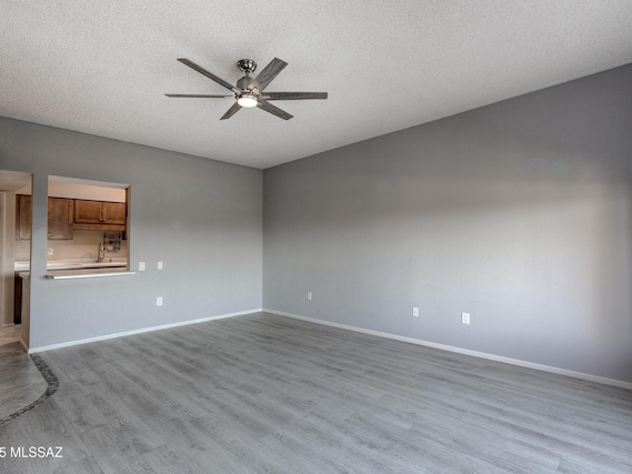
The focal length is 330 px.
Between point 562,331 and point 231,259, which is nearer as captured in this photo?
point 562,331

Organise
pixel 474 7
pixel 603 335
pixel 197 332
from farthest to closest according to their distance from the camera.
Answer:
pixel 197 332, pixel 603 335, pixel 474 7

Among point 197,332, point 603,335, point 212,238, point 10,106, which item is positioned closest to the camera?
point 603,335

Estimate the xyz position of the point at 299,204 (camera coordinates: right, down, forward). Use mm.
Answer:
(-286, -555, 5763)

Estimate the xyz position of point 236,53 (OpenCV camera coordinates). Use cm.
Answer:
(-63, -144, 263)

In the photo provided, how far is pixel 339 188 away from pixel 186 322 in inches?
127

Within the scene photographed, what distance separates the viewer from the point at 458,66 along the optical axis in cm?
284

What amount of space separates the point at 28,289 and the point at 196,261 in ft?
6.83

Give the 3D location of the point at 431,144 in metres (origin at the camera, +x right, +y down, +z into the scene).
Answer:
(1.43, -1.14, 4.12)

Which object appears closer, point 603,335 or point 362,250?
point 603,335

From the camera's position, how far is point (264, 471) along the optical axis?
186 centimetres

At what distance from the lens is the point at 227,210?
5927 mm

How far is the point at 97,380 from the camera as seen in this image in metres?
3.13

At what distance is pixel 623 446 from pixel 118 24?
4289mm

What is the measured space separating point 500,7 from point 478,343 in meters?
3.15

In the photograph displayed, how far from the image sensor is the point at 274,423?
2.35 metres

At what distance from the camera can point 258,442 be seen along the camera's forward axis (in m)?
2.13

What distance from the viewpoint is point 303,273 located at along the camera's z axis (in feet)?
18.5

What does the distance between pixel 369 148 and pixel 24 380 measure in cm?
466

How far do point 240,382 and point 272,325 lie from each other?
7.03ft

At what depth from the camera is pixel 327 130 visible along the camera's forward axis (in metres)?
4.40

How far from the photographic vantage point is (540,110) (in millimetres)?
3287

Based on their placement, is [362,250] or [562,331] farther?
[362,250]
